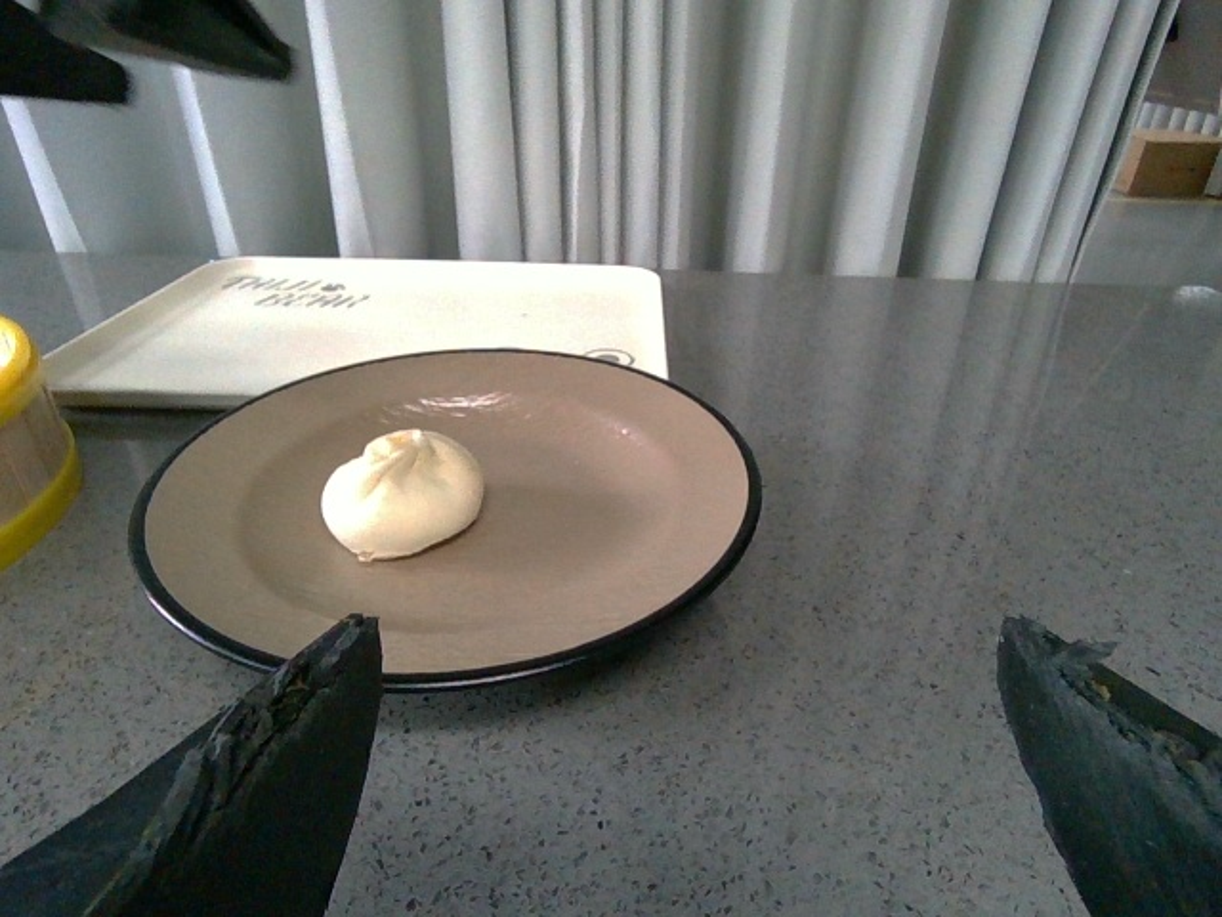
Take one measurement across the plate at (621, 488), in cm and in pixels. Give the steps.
Physical size ≈ 21.0 cm
Opposite edges: (133, 551), (758, 488)
Size in pixels = sqrt((758 - 133)^2 + (551 - 488)^2) = 628 px
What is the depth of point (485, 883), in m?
0.200
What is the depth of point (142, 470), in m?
0.379
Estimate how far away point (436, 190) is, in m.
0.710
